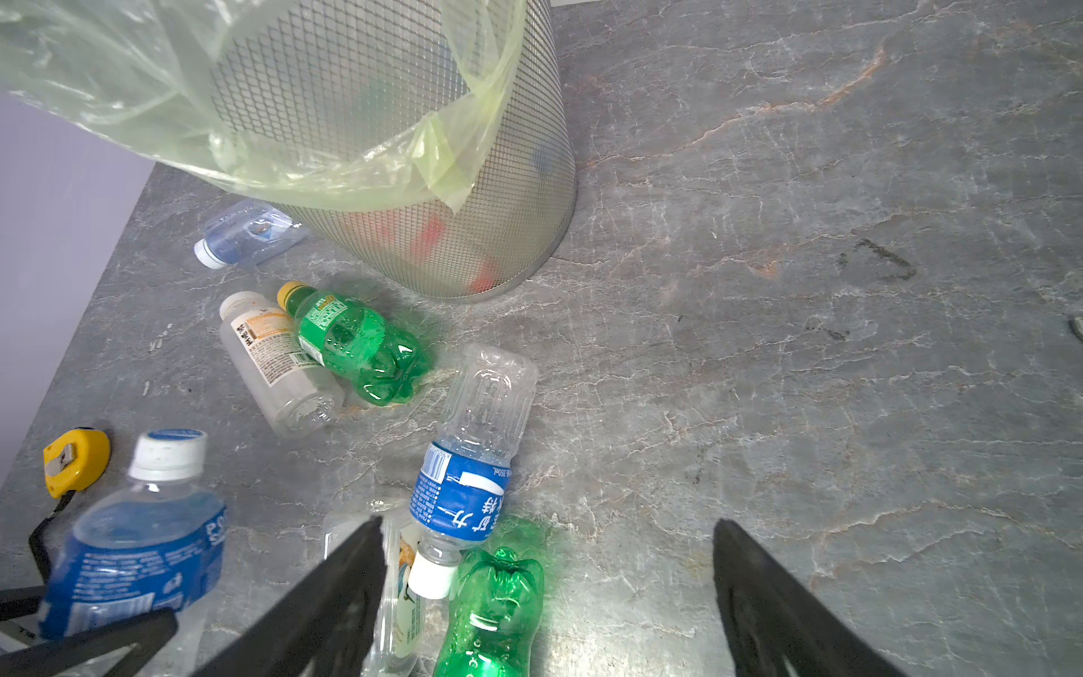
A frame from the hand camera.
Would you be wrong to say the back green bottle near x=347, y=337 is in neither the centre nor the left of the picture?
Answer: yes
If I flick the white-labelled bottle near x=295, y=388 sideways toward whichever left-or-right border of the image is farthest, does it go right or left?
Answer: right
